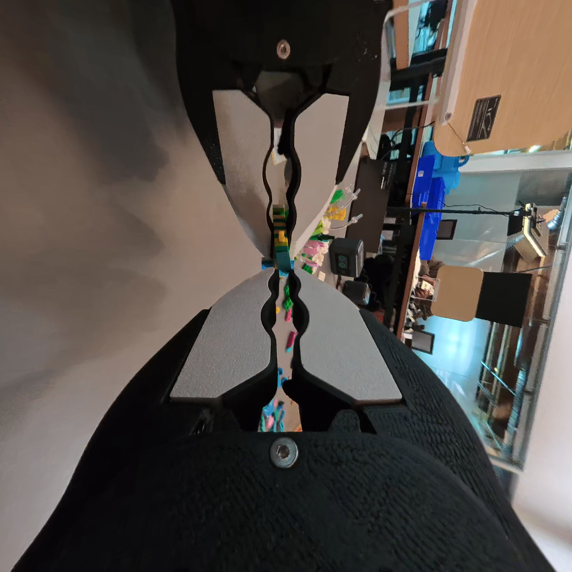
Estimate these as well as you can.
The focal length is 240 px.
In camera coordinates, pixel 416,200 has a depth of 178 cm.
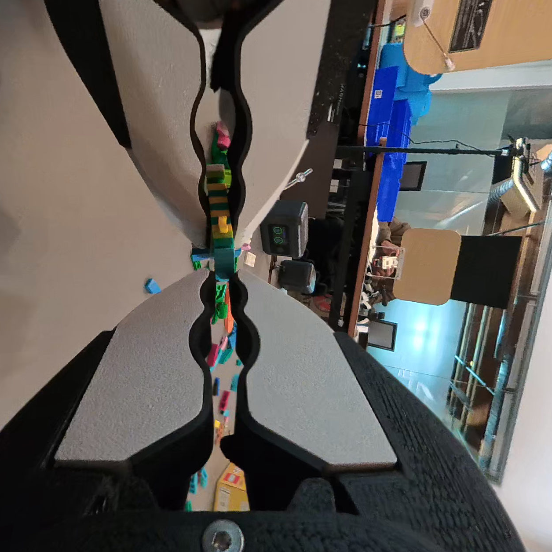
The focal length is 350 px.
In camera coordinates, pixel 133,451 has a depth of 6 cm.
